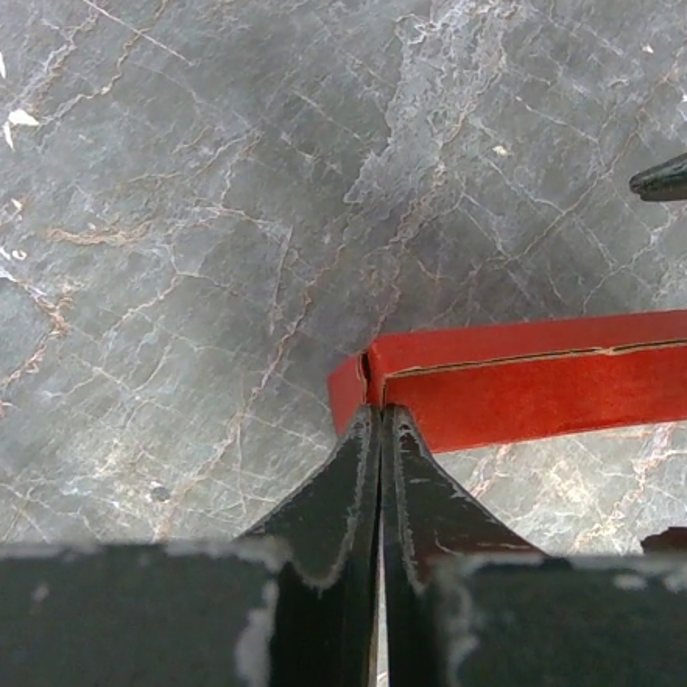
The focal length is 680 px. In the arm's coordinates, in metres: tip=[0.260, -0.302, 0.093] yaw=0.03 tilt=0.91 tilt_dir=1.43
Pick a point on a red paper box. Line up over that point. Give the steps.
Red paper box: pixel (497, 382)
Where the gripper would land: (338, 396)
Error right in the picture: about 0.028 m
Error up in the picture: about 0.007 m
Picture right, in the arm's axes = (cos(yaw), sin(yaw)) = (cos(0.03), sin(0.03)) = (1.000, 0.030)
Picture up, in the arm's axes = (-sin(yaw), cos(yaw)) = (-0.030, 1.000)
Move = error right * picture right + error up * picture up = 0.028 * (1.000, 0.030) + 0.007 * (-0.030, 1.000) = (0.028, 0.008) m
New position = tip + move = (0.260, -0.302) + (0.028, 0.008) = (0.288, -0.294) m
Length of the move = sqrt(0.028^2 + 0.008^2) = 0.029 m
Lined up to begin with (within 0.02 m)? 0.029 >= 0.02, so no
